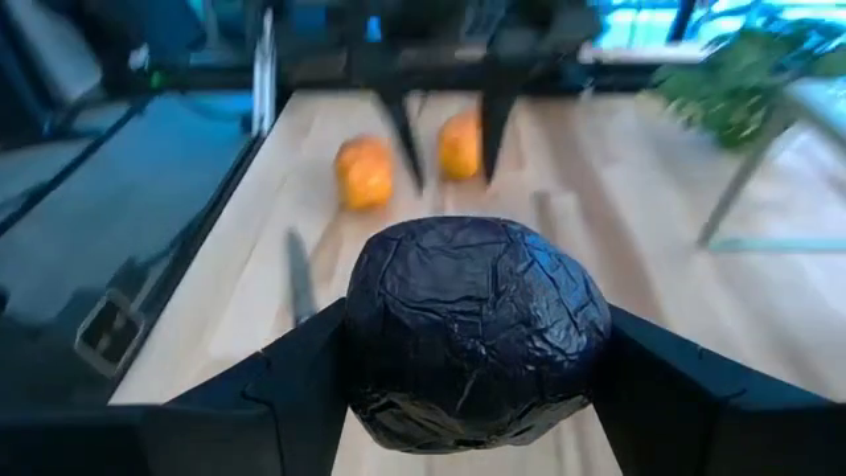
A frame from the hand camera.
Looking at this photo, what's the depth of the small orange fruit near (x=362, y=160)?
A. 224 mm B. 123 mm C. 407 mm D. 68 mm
C
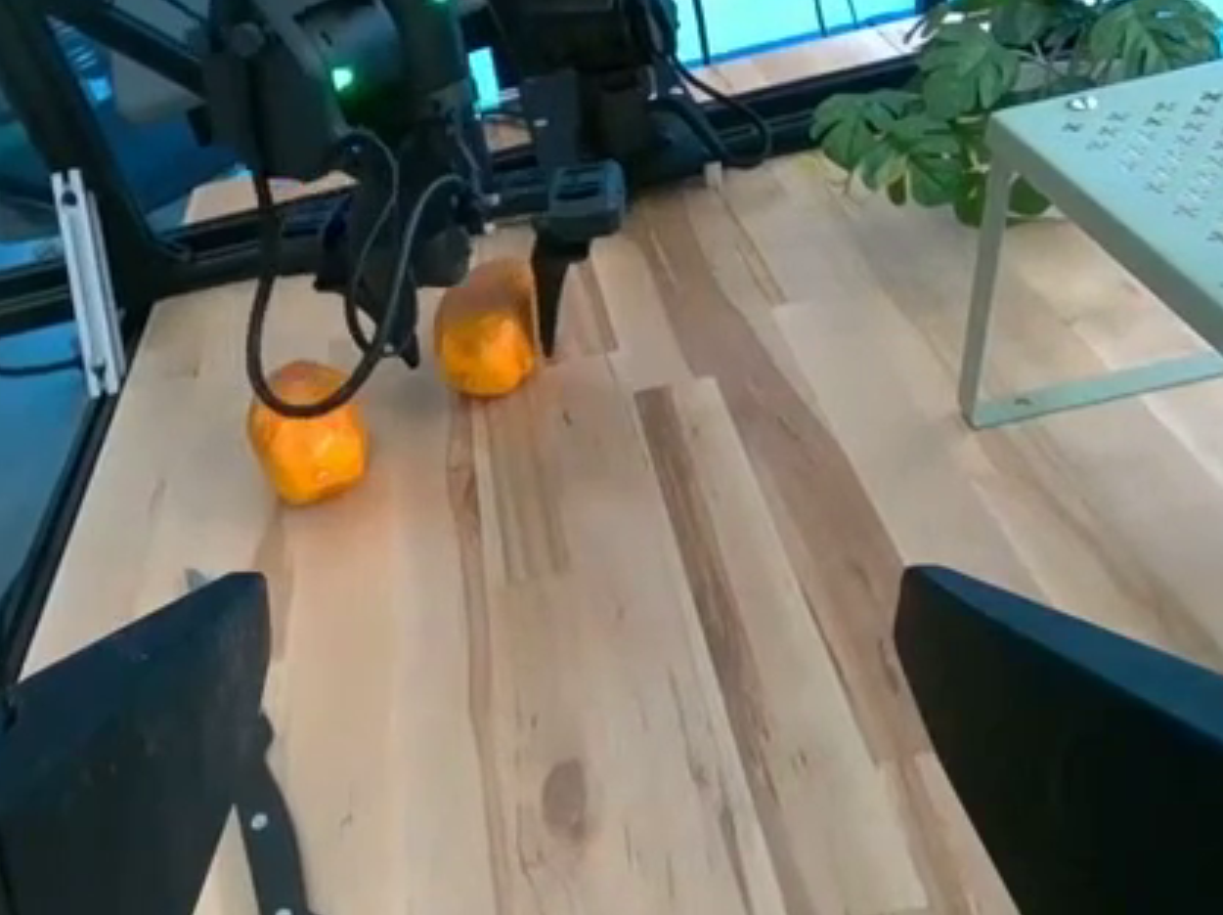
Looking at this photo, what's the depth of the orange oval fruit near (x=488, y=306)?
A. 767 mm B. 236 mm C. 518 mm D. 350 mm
C
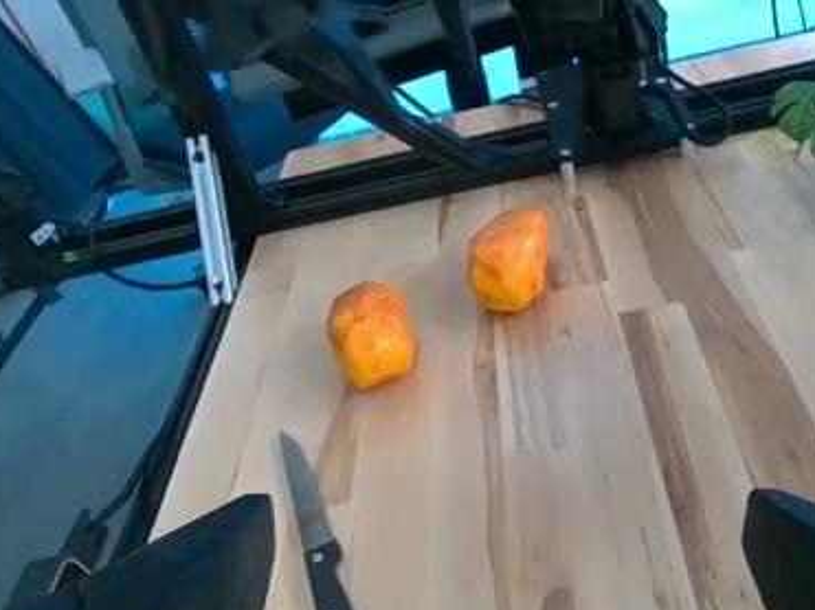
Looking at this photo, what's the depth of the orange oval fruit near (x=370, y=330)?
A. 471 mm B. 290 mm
A
